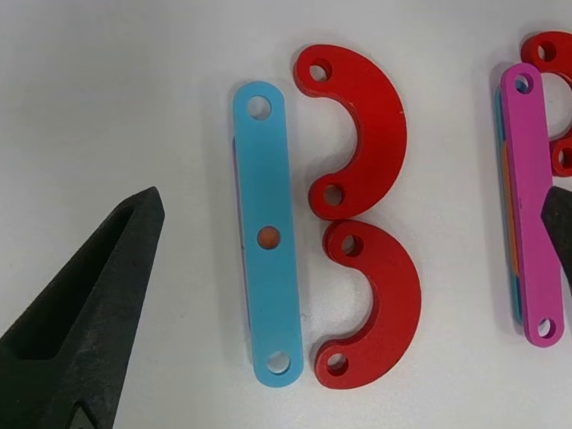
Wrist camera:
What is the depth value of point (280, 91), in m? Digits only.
0.204
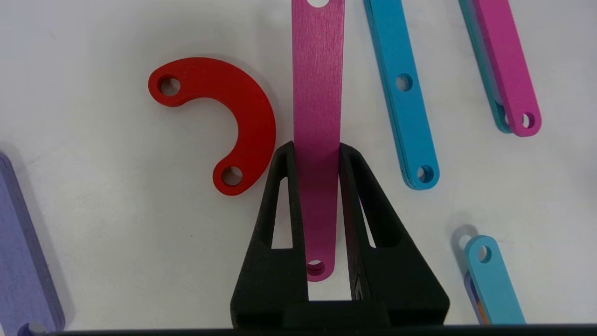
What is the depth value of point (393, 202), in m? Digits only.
0.168
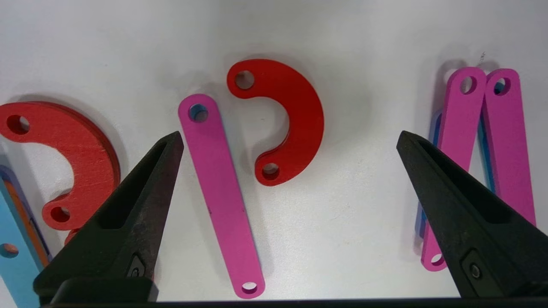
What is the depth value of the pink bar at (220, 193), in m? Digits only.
0.149
